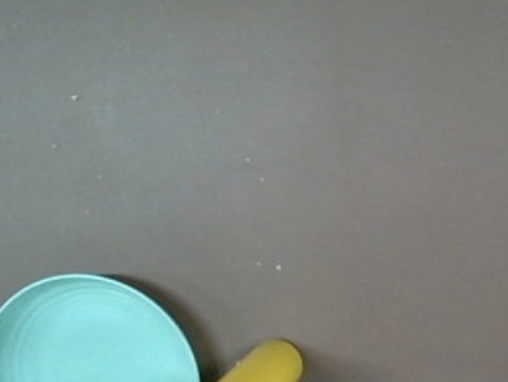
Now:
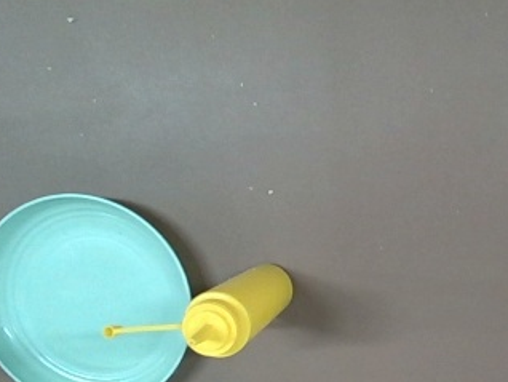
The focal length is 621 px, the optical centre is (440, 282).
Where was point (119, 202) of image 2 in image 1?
[124, 280]
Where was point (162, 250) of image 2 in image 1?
[168, 327]
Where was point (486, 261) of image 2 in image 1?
[499, 334]
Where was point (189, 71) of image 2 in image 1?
[194, 146]
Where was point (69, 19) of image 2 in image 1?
[73, 97]
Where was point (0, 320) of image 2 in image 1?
out of view
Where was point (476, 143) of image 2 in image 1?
[488, 215]
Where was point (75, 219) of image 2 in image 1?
[81, 297]
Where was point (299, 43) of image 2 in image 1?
[305, 117]
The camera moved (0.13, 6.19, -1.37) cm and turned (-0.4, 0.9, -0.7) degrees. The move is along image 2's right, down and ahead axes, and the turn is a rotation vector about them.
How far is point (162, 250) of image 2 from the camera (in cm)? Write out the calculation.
Match in image 1: (168, 327)
Lens distortion: small
Without the rotation = (168, 327) rotated by (0.4, -0.9, 0.7) degrees = (156, 320)
Disparity in y = 320 − 250 = 70 px
Pixels from centre = 320 − 282 = 38 px
Depth = (focal length × move down − pixels from centre × move ahead) ÷ disparity = (621 × 6.19 − 38 × (-1.37)) ÷ 70 = (3843.99 − (-52.06)) ÷ 70 = 3896.05 ÷ 70 = 55.7 cm
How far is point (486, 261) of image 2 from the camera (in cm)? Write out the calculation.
Match in image 1: (499, 334)
Lens distortion: small
Without the rotation = (499, 334) rotated by (0.4, -0.9, 0.7) degrees = (489, 330)
Disparity in y = 330 − 261 = 69 px
Pixels from centre = 330 − 282 = 48 px
Depth = (focal length × move down − pixels from centre × move ahead) ÷ disparity = (621 × 6.19 − 48 × (-1.37)) ÷ 69 = (3843.99 − (-65.76)) ÷ 69 = 3909.75 ÷ 69 = 56.7 cm
